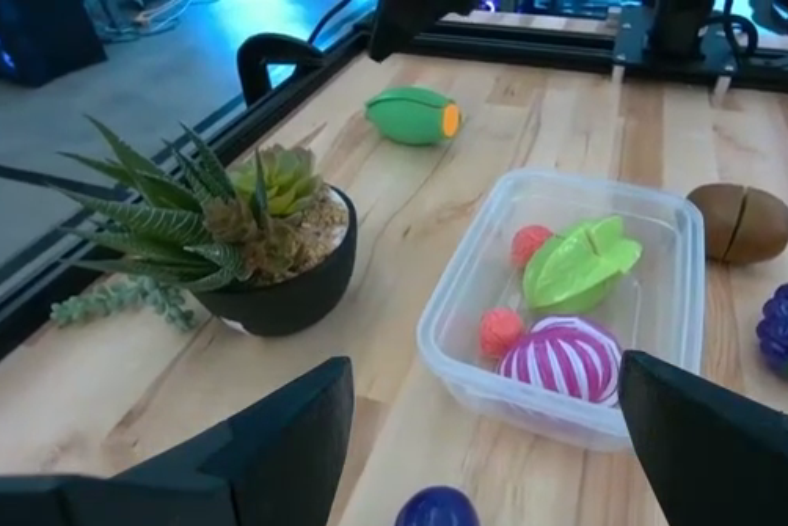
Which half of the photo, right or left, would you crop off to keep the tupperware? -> left
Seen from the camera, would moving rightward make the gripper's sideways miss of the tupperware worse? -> no
